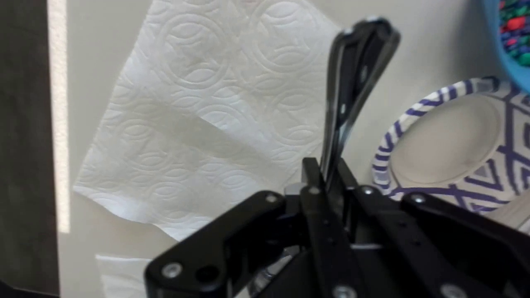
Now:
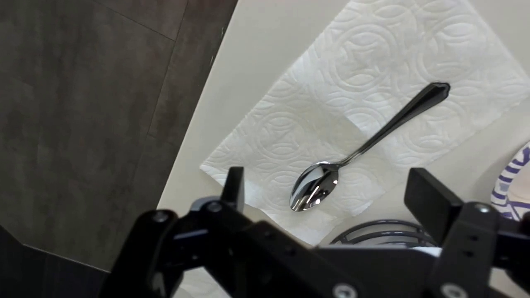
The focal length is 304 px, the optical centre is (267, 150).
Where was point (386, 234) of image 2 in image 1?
hidden
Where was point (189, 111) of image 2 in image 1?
hidden
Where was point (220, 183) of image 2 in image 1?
[99, 204]
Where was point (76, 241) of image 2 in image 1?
hidden
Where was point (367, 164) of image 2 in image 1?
[244, 165]
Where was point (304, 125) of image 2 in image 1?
[162, 131]
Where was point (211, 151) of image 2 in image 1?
[79, 170]
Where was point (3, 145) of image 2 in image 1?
out of view
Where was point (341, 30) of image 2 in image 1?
[159, 24]
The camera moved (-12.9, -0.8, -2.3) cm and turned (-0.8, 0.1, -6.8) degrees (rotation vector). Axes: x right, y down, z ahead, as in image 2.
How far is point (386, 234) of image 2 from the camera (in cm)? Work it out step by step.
In image 1: hidden, so can't triangulate
Estimated depth ≈ 35.6 cm
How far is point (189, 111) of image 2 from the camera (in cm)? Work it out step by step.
In image 1: hidden, so can't triangulate
Estimated depth ≈ 127.5 cm
